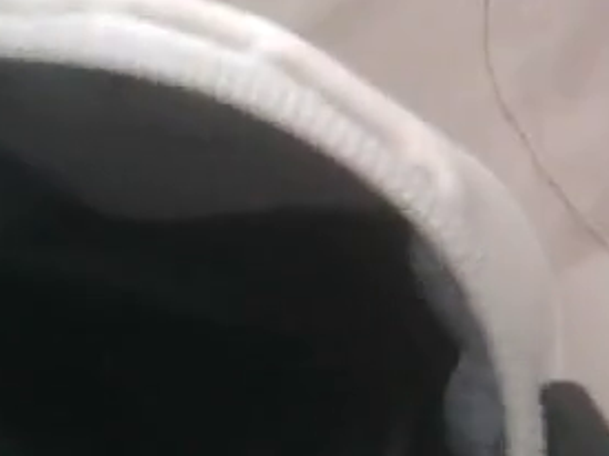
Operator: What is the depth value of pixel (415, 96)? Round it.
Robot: 30 centimeters
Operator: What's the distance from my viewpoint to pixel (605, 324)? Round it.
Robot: 30 centimeters
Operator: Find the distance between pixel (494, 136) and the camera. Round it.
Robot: 31 centimeters
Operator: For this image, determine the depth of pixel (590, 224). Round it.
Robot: 30 centimeters
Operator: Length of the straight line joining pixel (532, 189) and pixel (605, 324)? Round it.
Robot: 4 centimeters
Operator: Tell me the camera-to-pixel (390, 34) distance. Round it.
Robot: 29 centimeters
